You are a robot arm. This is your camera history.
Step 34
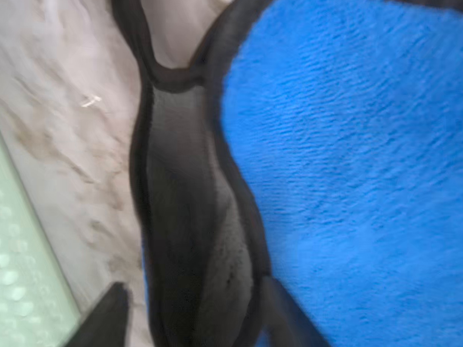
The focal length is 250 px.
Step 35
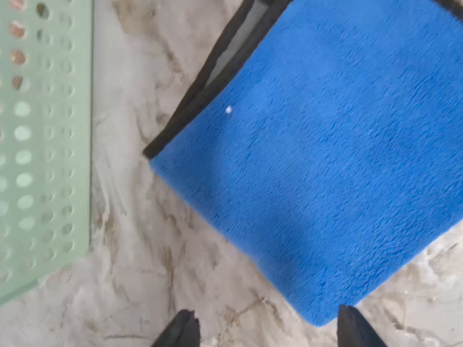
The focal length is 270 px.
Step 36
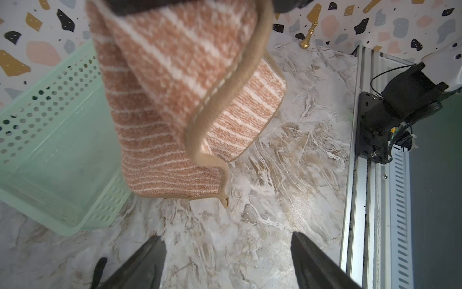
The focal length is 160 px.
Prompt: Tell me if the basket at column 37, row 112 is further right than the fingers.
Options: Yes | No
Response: No

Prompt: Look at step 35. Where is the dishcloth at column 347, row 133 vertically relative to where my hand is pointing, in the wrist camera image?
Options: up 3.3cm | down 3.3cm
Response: up 3.3cm

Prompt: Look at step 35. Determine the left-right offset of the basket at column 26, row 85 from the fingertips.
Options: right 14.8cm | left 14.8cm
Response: left 14.8cm

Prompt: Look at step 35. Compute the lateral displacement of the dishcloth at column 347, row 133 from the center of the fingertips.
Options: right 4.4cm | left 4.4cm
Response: right 4.4cm

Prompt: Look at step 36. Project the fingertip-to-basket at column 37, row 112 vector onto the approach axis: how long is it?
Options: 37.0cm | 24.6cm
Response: 24.6cm

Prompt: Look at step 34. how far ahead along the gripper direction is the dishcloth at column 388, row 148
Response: 1.1cm

